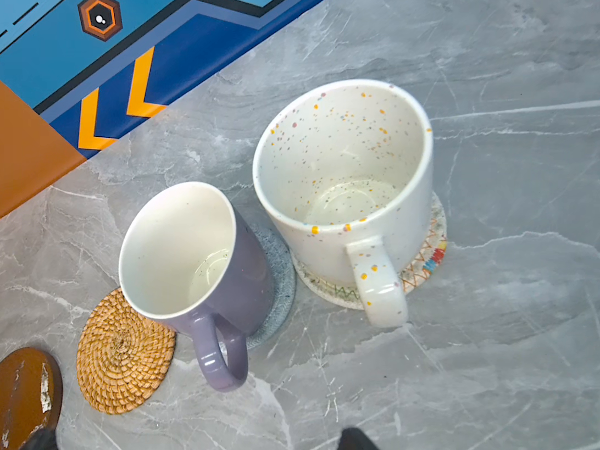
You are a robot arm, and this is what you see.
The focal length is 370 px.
- nearest pick (the spot at (149, 165), the spot at (312, 266)): the spot at (312, 266)
- the spot at (10, 346) camera range: 33 cm
- Euclidean the spot at (495, 378)–the spot at (198, 14): 41 cm
- est. distance the spot at (217, 398) to the spot at (10, 346): 26 cm
